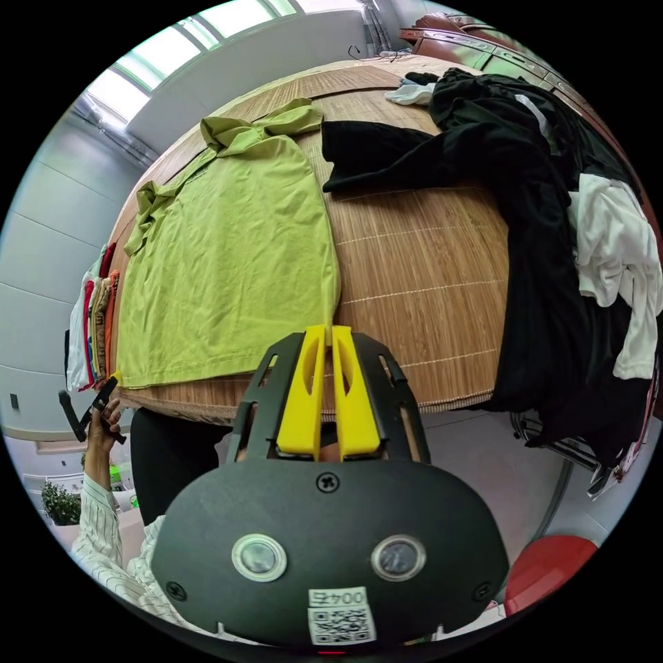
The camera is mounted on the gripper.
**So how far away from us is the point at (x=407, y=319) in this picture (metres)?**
Estimated at 0.168 metres.

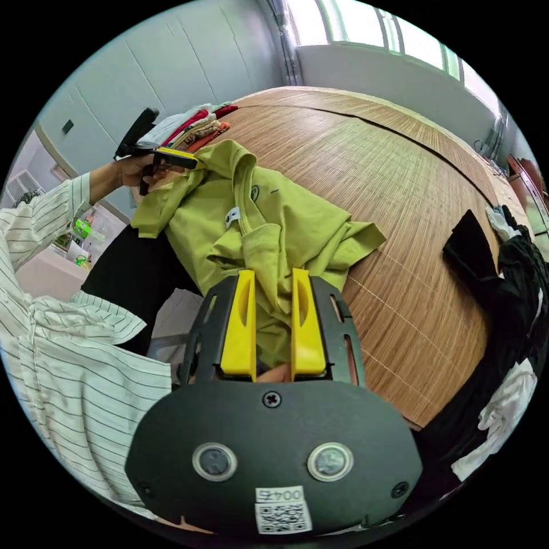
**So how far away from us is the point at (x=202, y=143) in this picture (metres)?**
Estimated at 0.444 metres.

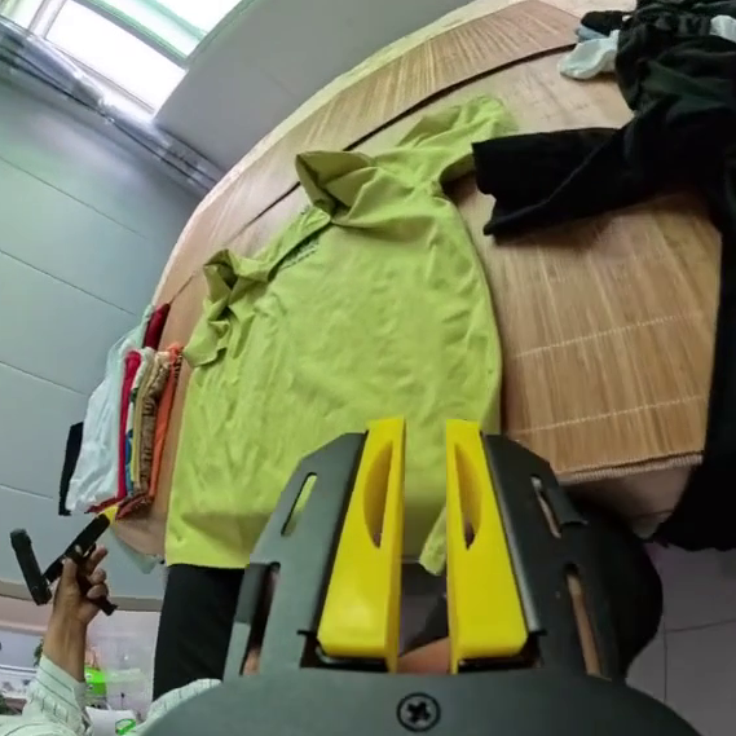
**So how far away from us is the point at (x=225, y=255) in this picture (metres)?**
Estimated at 0.724 metres.

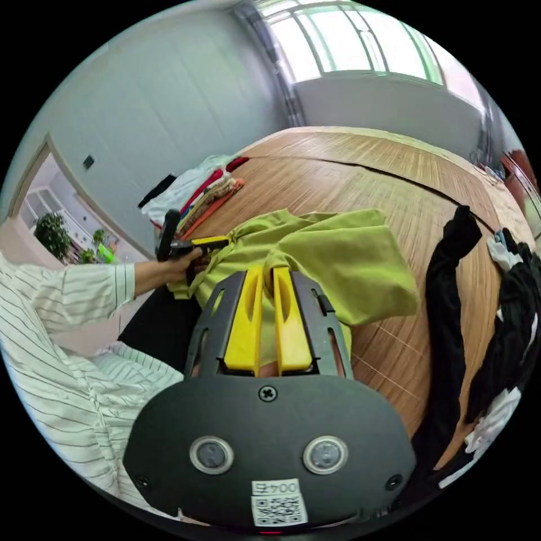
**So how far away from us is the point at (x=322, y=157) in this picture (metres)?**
Estimated at 0.618 metres.

